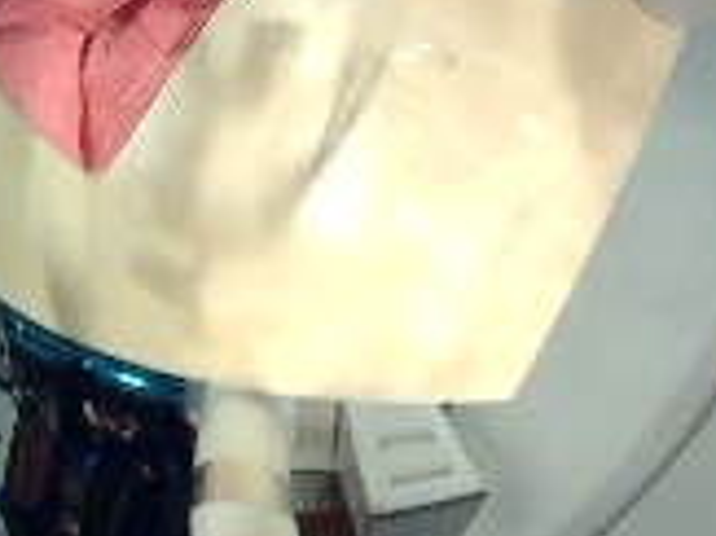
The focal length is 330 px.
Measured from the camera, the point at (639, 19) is 0.20m away.
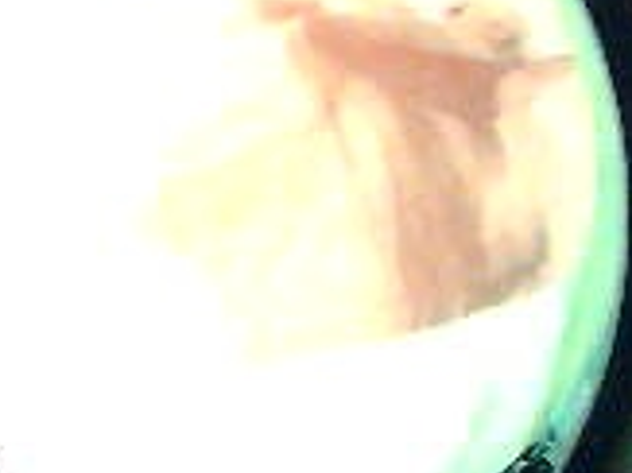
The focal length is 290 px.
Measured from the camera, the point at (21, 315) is 0.12m away.
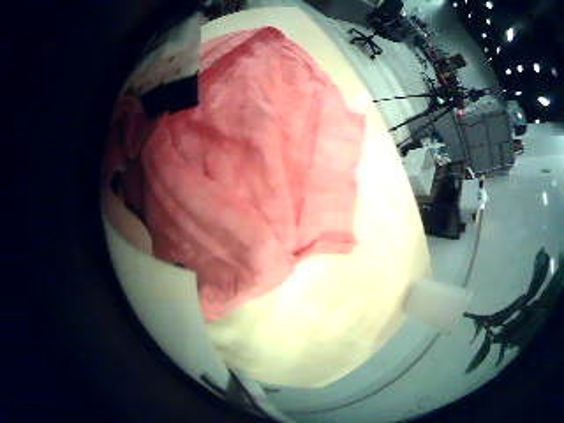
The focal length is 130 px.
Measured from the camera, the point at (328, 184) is 0.20m away.
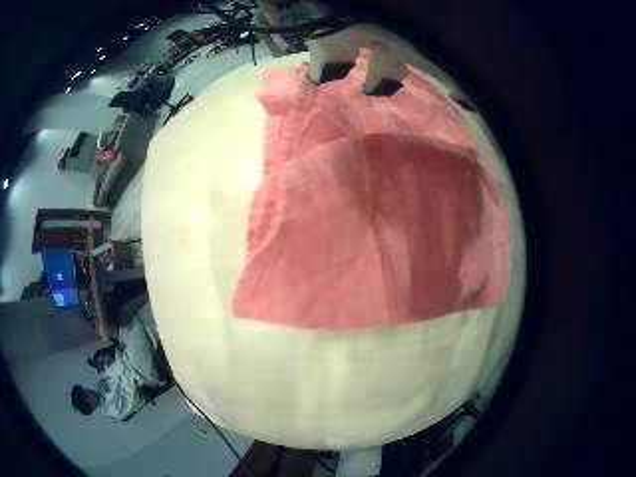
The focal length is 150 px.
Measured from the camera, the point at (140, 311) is 0.85m away.
